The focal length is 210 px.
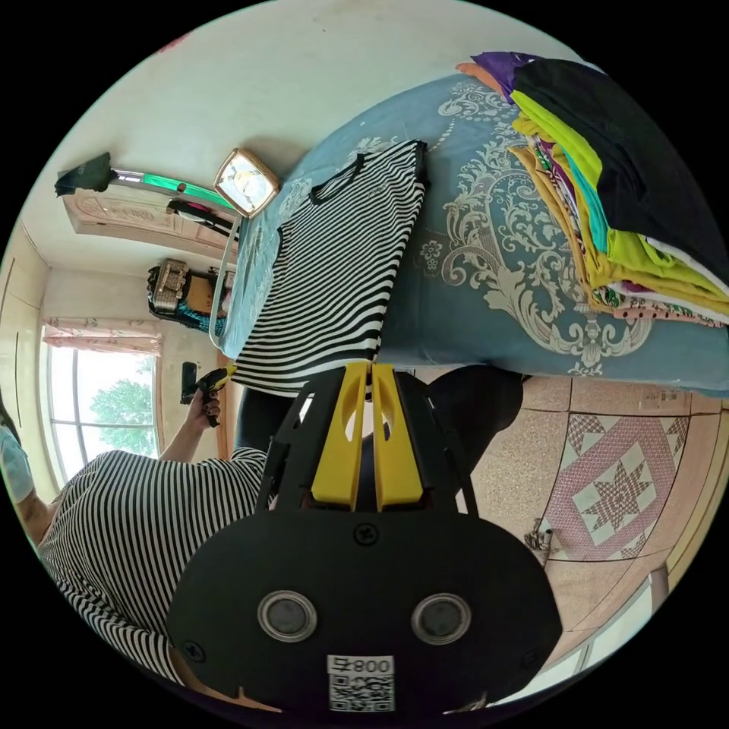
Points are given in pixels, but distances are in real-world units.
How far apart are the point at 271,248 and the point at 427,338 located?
1026 millimetres

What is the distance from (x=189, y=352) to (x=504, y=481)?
4617mm

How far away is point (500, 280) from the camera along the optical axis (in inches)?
12.30

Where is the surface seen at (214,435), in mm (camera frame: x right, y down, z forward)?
(-3003, 1324, 3470)

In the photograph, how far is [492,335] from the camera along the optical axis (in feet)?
1.070

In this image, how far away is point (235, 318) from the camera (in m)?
1.236

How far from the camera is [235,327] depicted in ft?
3.980

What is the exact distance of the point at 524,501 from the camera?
751 millimetres

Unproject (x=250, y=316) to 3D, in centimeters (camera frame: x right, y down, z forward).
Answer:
(-62.4, -28.4, 103.8)

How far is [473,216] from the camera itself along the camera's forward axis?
344 millimetres

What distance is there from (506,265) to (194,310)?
3.580 metres

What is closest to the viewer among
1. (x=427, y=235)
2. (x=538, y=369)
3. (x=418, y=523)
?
(x=418, y=523)

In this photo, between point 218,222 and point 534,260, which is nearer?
point 534,260

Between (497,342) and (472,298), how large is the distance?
89 millimetres

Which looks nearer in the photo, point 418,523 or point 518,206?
point 418,523

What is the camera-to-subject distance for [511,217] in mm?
292

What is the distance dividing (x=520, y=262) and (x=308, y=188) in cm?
102.1

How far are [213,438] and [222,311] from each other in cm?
250.2

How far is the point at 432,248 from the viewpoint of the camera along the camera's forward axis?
0.408 meters

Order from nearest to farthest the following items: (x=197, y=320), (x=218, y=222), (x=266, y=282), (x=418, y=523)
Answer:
1. (x=418, y=523)
2. (x=266, y=282)
3. (x=218, y=222)
4. (x=197, y=320)

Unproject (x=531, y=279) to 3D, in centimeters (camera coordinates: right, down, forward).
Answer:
(28.2, -15.0, 27.6)

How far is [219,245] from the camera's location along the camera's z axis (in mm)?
2043
